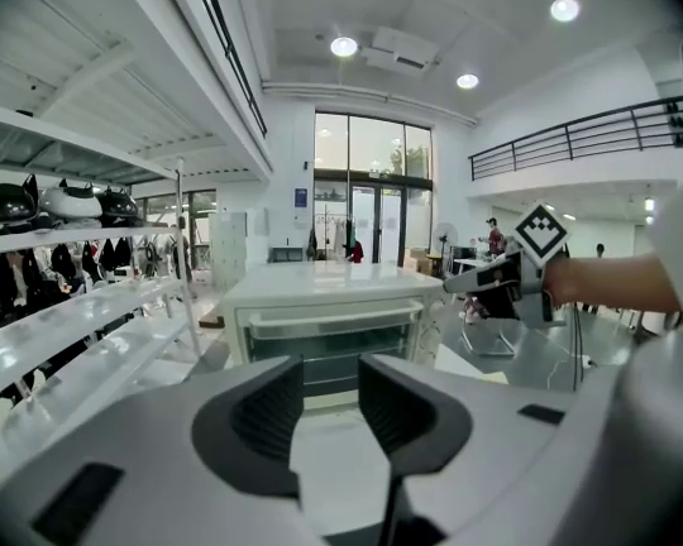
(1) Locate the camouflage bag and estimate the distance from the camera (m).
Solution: I can't see the camouflage bag here.
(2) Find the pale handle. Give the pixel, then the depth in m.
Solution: (332, 315), 0.3m
